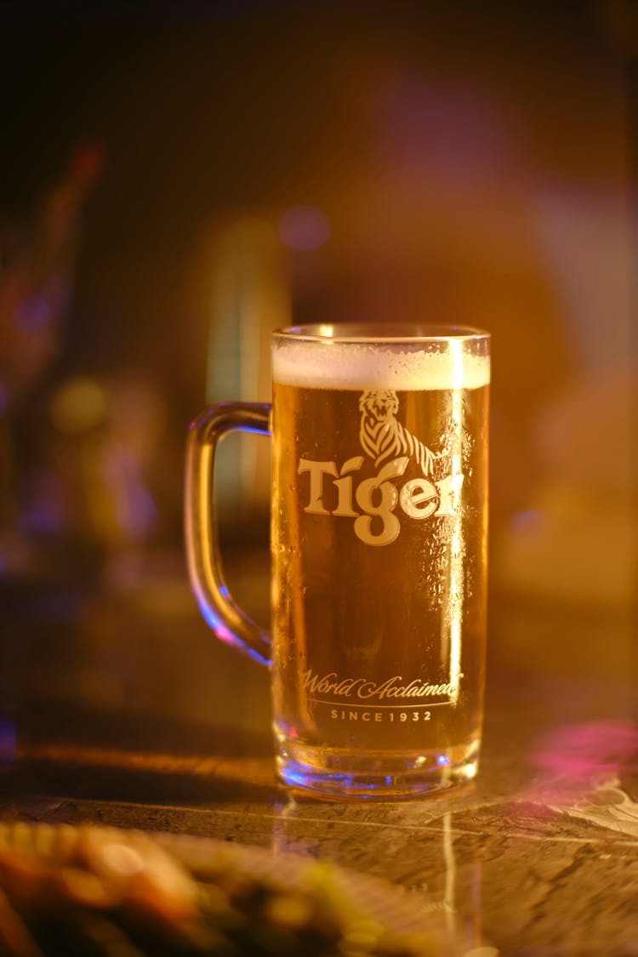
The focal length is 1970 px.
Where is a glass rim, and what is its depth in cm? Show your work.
Position in the image: (379, 332)
Edge pixels: (273, 332), (491, 336)
Span in the image = sqrt((491 - 273)^2 + (336 - 332)^2) = 218 px
Actual span ≈ 7.9 cm
Distance from the camera = focal length * actual span / span in the image = 1970 * 7.9 / 218 = 71.4 cm
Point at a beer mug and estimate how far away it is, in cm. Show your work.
Position in the image: (366, 554)
Edge pixels: (358, 328), (369, 795)
Span in the image = sqrt((369 - 358)^2 + (795 - 328)^2) = 467 px
Actual span ≈ 15.8 cm
Distance from the camera = focal length * actual span / span in the image = 1970 * 15.8 / 467 = 66.7 cm
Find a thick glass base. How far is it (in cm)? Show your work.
Position in the image: (374, 771)
Edge pixels: (278, 771), (475, 771)
Span in the image = 475 - 278 = 197 px
Actual span ≈ 6.8 cm
Distance from the camera = focal length * actual span / span in the image = 1970 * 6.8 / 197 = 68.0 cm
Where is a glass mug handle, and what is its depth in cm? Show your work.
Position in the image: (207, 528)
Edge pixels: (213, 406), (225, 643)
Span in the image = sqrt((225 - 213)^2 + (643 - 406)^2) = 237 px
Actual span ≈ 8.7 cm
Distance from the camera = focal length * actual span / span in the image = 1970 * 8.7 / 237 = 72.3 cm
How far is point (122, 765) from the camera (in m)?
0.726
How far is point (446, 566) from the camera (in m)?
0.668
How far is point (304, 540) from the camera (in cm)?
66.9
